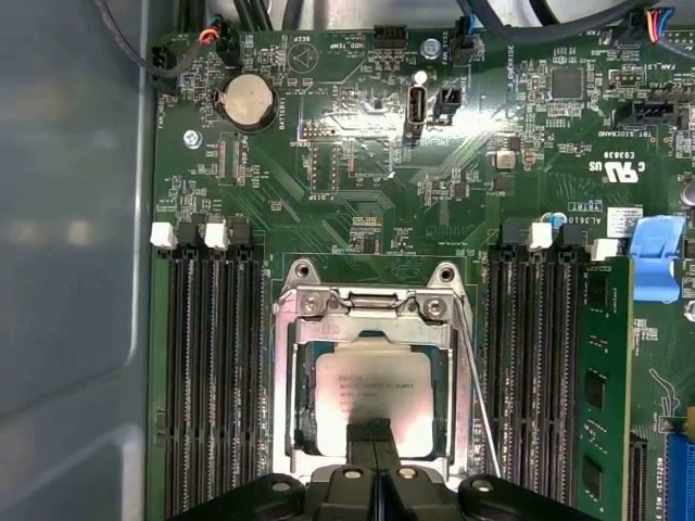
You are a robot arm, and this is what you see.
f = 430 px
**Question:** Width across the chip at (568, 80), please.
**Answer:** 1.1 centimeters

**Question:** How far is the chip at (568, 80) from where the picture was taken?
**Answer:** 16.3 centimeters

